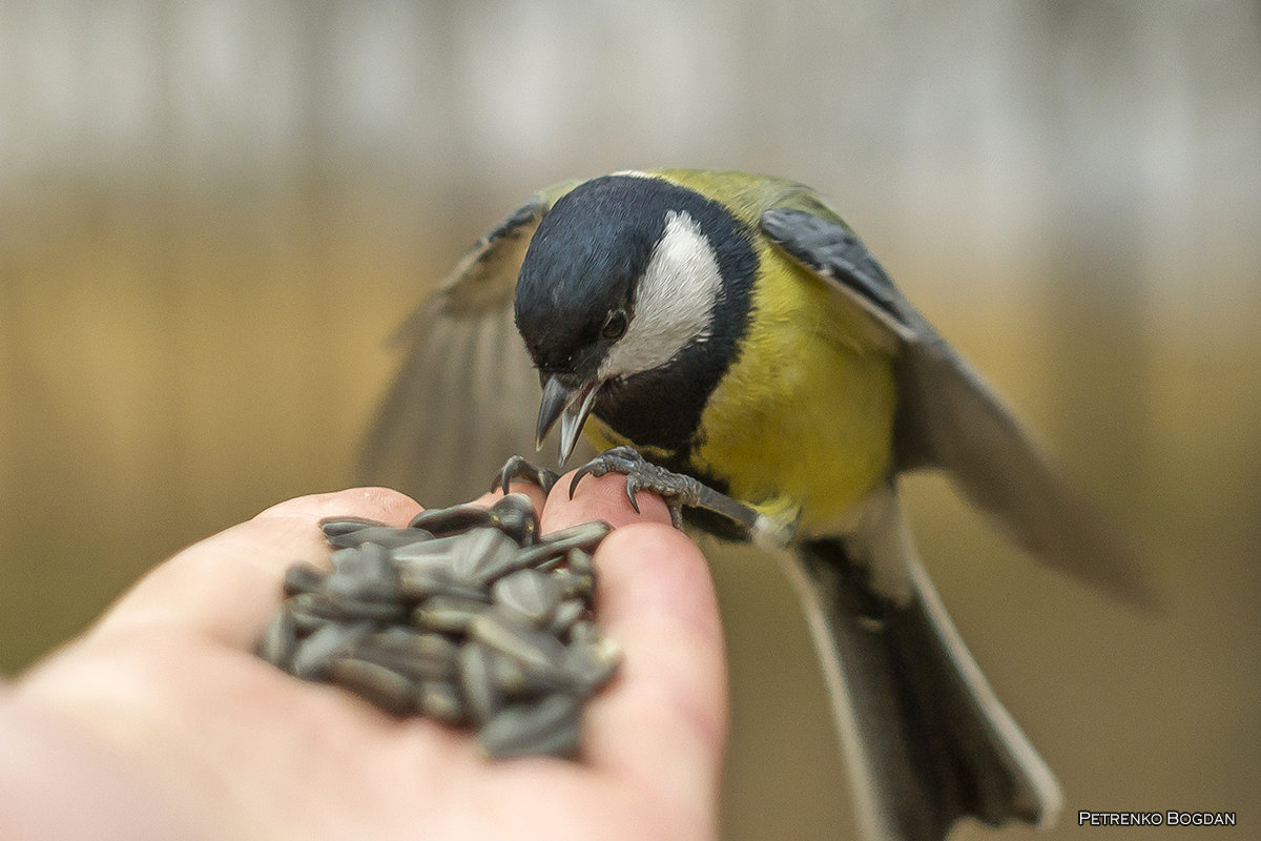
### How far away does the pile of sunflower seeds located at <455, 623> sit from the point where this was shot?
13.2 centimetres

